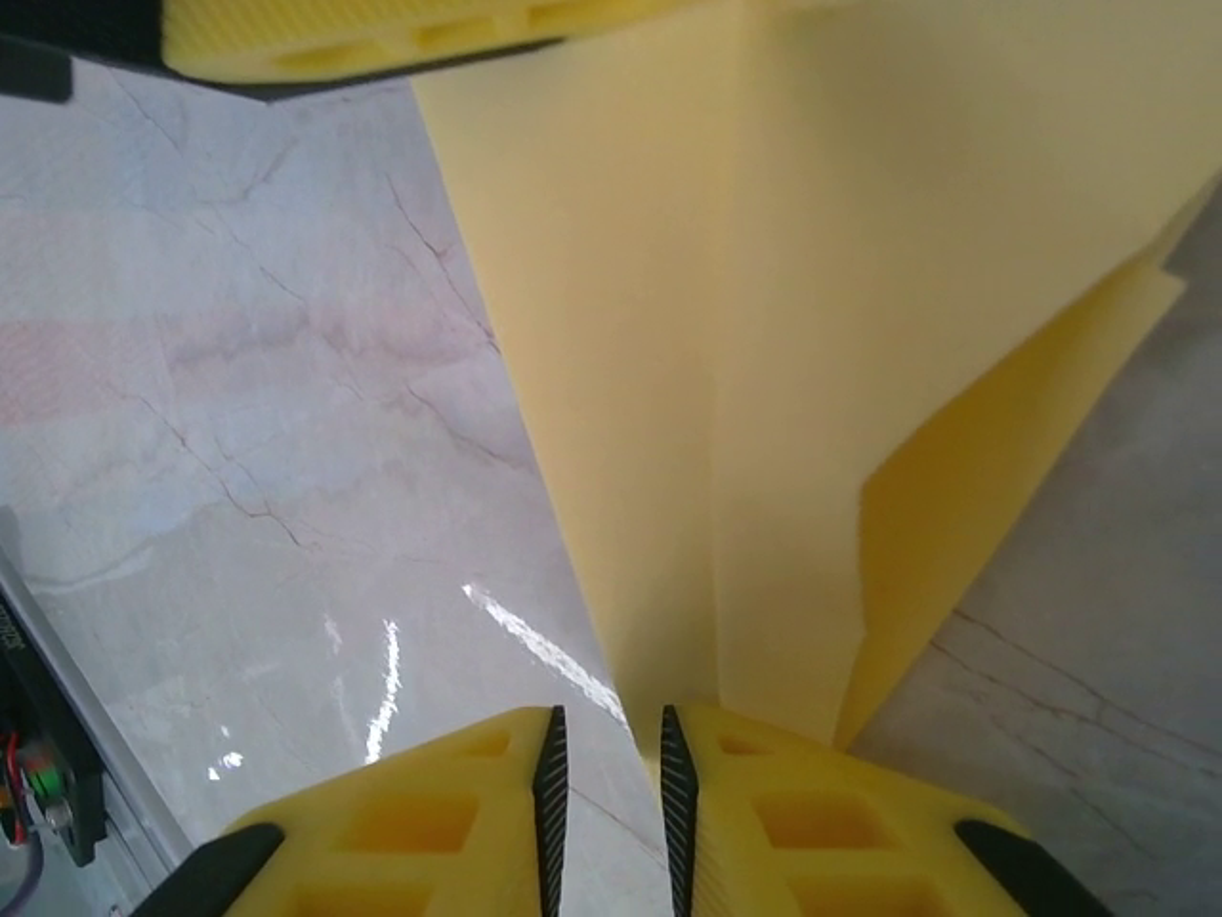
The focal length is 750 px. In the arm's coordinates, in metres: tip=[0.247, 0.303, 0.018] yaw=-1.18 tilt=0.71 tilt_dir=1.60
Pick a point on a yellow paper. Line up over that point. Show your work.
Yellow paper: at (760, 228)
Spot straight below the gripper: (651, 716)
Gap right in the image ≈ 0.015 m
Gap up in the image ≈ 0.061 m
Image right, in the arm's axes = (cos(yaw), sin(yaw)) = (cos(-1.18), sin(-1.18)) = (0.381, -0.925)
Image up, in the arm's axes = (-sin(yaw), cos(yaw)) = (0.925, 0.381)
Move = gap right × image right + gap up × image up = 0.015 × (0.381, -0.925) + 0.061 × (0.925, 0.381) = (0.062, 0.009) m
Target = tip + move = (0.247, 0.303) + (0.062, 0.009) = (0.309, 0.312) m
Distance to move = √(0.062² + 0.009²) = 0.063 m
Lined up before moving (within 0.02 m)? 0.063 ≥ 0.02, so no
